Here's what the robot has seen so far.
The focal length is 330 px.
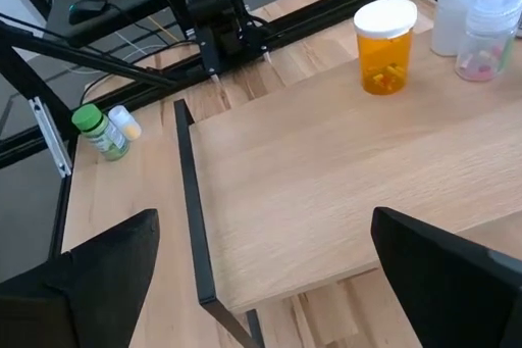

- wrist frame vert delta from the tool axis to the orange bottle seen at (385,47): 2.0 inches up
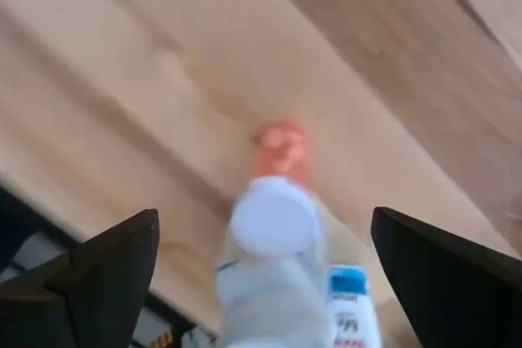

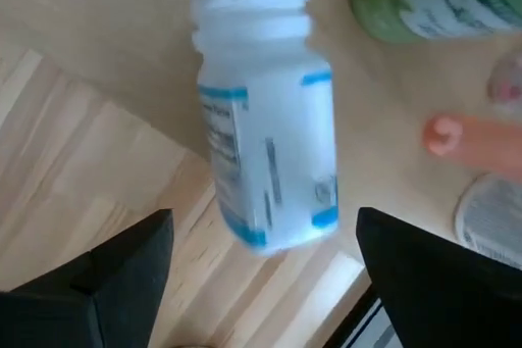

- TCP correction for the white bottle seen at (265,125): 0.1 inches left, then 1.3 inches up
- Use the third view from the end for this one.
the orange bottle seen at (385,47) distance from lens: 10.0 inches
